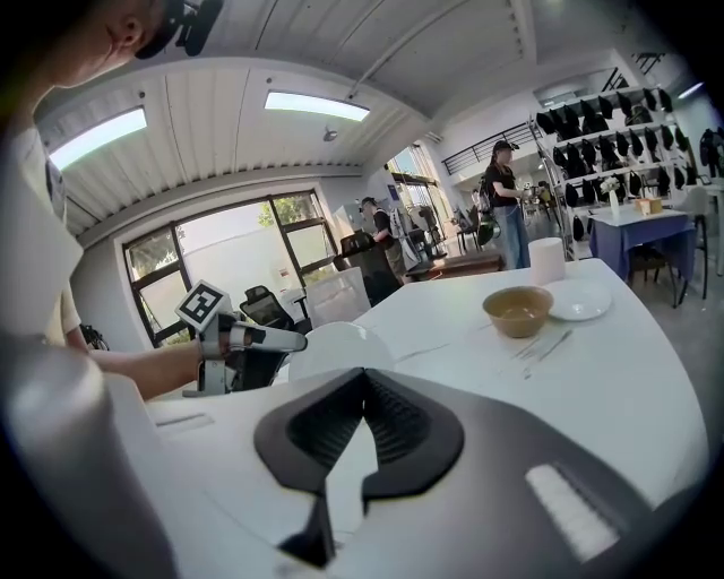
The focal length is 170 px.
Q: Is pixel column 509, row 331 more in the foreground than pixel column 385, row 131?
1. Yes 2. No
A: 1.
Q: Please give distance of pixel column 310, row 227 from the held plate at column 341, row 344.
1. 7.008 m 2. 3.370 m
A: 2.
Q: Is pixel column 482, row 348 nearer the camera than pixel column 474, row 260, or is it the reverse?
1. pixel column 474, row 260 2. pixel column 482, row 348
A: 2.
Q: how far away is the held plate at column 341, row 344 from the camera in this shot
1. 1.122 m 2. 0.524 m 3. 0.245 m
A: 3.
